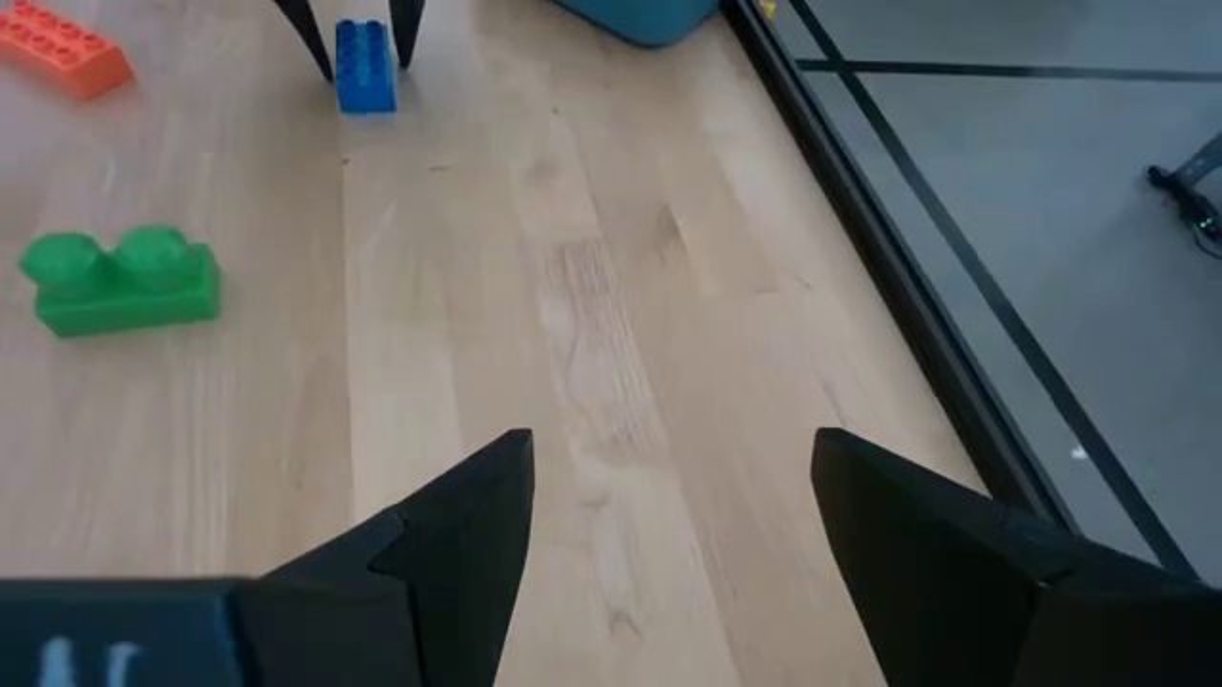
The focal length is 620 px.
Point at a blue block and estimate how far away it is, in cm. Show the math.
Location: (363, 46)
Opposite edges: (337, 65), (392, 65)
Apparent size = 392 - 337 = 55 px
Real size ≈ 3.2 cm
Distance from the camera = focal length · real size / apparent size = 620 · 3.2 / 55 = 36.1 cm
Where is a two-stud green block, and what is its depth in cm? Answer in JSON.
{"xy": [146, 285], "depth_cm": 26.2}
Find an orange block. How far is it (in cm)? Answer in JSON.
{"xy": [58, 48], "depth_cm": 33.0}
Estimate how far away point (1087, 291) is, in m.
1.74
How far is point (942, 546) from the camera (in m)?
0.07
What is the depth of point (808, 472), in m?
0.30
